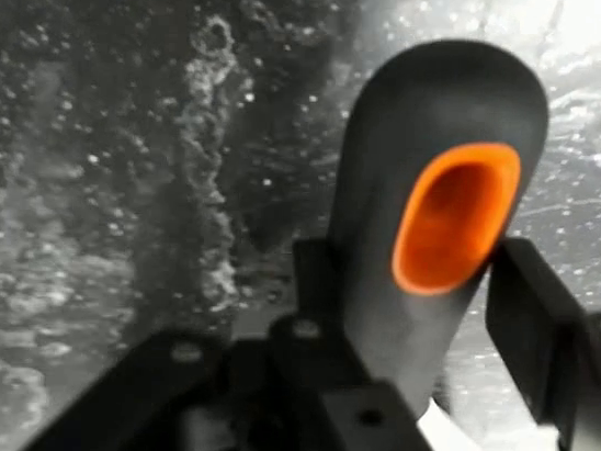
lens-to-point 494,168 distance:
14.1 centimetres
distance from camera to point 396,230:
14.7 centimetres
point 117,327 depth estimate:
24.4 centimetres
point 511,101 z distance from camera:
13.6 centimetres
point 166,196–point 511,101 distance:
10.9 centimetres
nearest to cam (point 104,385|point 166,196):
Point 104,385
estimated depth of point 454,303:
16.2 centimetres
